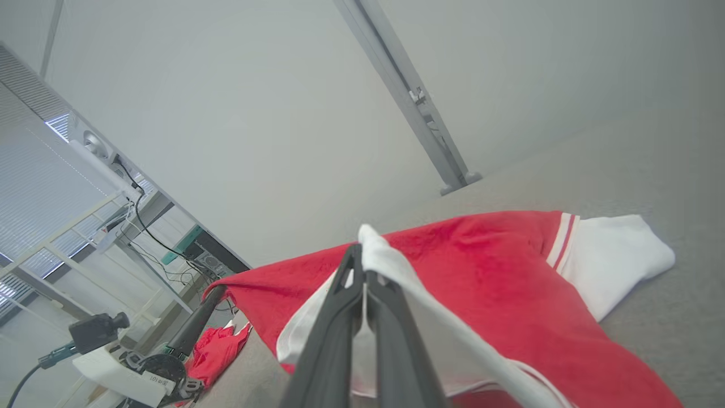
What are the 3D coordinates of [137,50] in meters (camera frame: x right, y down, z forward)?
(-0.608, -0.412, 0.737)

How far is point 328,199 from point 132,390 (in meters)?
0.691

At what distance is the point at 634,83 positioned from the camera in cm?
52.2

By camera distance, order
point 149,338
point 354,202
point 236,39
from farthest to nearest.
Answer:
point 149,338 > point 354,202 > point 236,39

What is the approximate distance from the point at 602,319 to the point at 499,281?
0.249ft

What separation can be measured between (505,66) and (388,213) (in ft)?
1.592

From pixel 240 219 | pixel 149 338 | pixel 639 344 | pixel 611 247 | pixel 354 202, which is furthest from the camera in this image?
pixel 149 338

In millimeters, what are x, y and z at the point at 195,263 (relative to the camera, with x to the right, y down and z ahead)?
(-906, 333, 1513)

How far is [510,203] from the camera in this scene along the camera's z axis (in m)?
0.372

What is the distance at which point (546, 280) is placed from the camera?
0.223 m

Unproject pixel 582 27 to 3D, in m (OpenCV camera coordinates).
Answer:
(0.409, -0.323, 0.499)

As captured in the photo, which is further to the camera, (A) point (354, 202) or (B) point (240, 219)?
(B) point (240, 219)

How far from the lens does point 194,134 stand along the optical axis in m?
0.864

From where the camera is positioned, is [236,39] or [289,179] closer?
[236,39]

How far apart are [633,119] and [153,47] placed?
1.032m

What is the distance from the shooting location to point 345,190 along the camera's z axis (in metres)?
0.863

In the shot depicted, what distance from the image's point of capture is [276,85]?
725 mm

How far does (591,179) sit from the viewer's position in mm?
320

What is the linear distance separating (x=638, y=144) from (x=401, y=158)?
1.624 ft

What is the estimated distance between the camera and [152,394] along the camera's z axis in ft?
0.826

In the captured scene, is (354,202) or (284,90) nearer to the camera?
(284,90)

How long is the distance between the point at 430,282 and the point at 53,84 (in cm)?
128.1

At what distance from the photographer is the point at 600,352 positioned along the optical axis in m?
0.158
